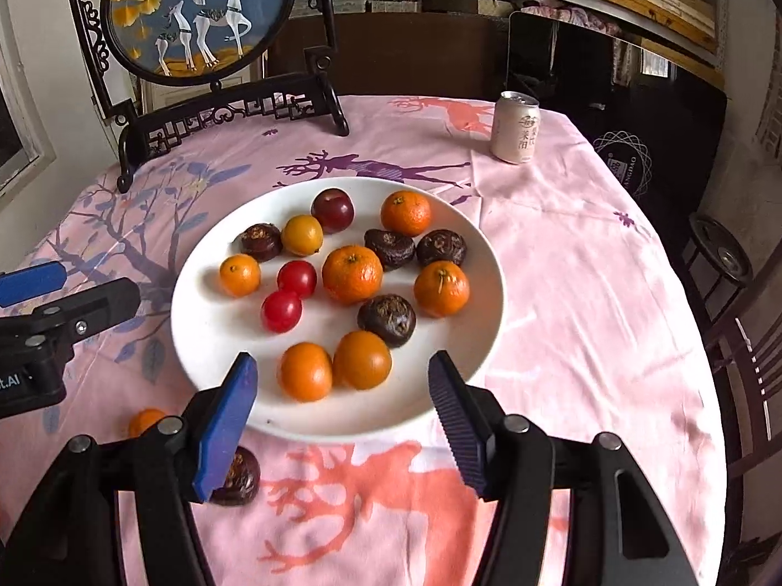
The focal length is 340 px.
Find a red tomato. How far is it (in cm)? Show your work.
Location: (295, 276)
Endpoints: (280, 269), (315, 285)
Span in pixels = sqrt((315 - 280)^2 + (285 - 269)^2) = 38 px
Real span: about 3.0 cm
Depth = focal length * real span / span in pixels = 340 * 3.0 / 38 = 26.8 cm
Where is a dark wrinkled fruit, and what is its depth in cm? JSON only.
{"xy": [243, 475], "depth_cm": 16.9}
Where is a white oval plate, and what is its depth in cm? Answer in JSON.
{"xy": [213, 326], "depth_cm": 25.4}
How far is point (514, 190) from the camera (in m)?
0.34
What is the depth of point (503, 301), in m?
0.22
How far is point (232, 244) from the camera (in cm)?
30.7
